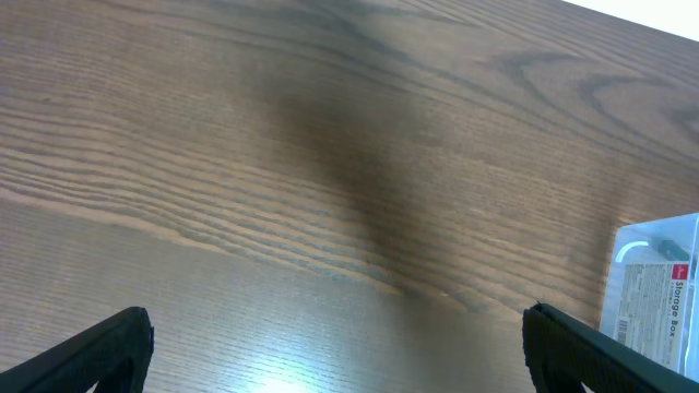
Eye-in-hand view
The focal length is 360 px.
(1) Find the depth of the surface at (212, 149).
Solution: approximately 0.321 metres
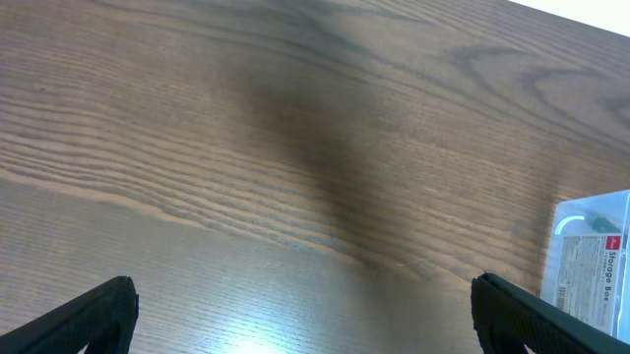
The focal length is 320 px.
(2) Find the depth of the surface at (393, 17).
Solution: approximately 0.373 metres
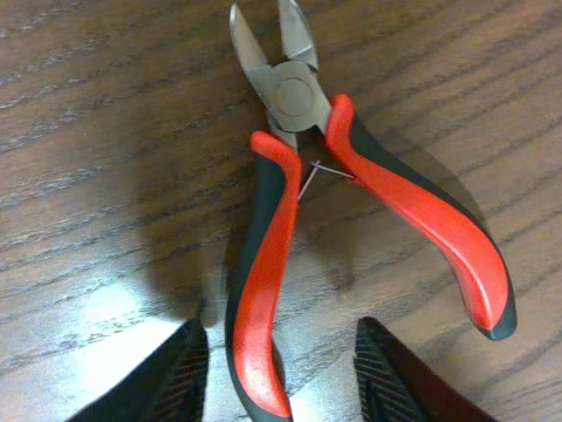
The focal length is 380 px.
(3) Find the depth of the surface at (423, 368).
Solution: approximately 0.067 metres
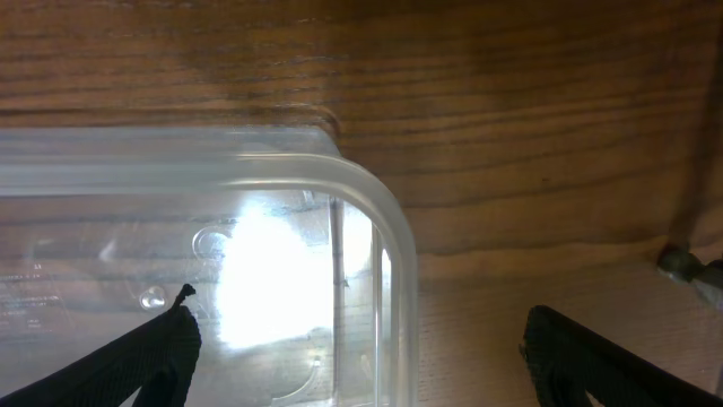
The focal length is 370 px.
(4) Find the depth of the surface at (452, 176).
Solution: approximately 0.166 metres
